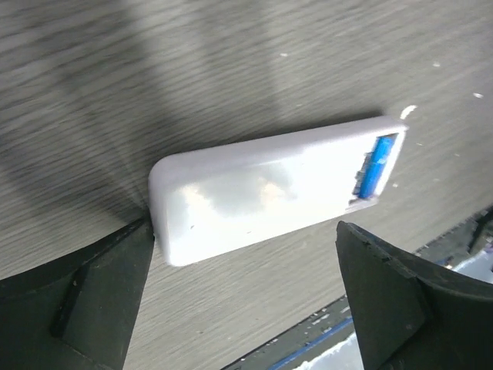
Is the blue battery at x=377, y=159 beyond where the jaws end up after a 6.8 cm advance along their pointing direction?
No
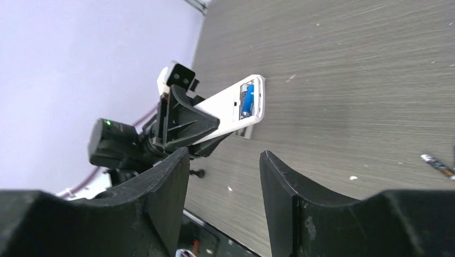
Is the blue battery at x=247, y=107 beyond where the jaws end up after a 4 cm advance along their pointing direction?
Yes
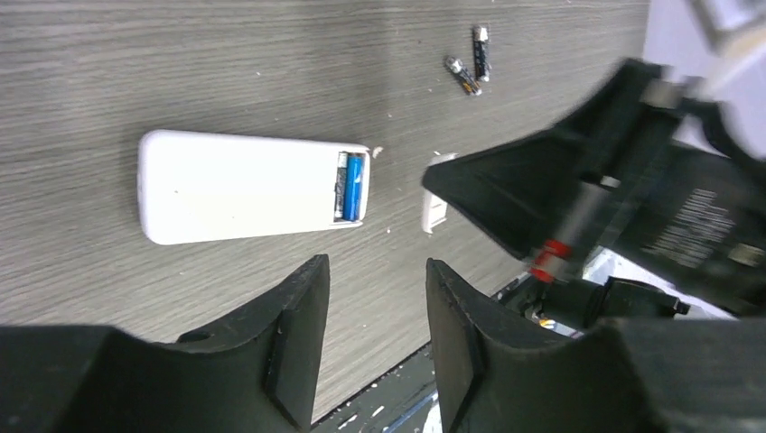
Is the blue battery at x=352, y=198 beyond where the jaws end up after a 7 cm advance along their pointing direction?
Yes
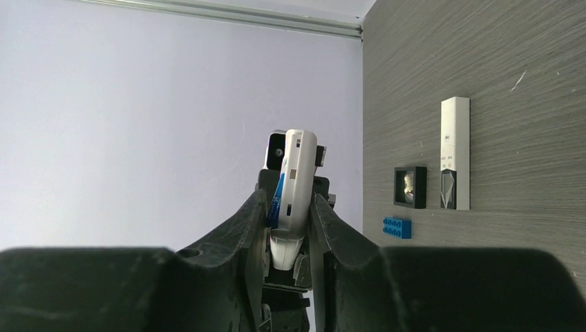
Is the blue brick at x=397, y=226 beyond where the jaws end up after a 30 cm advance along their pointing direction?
No
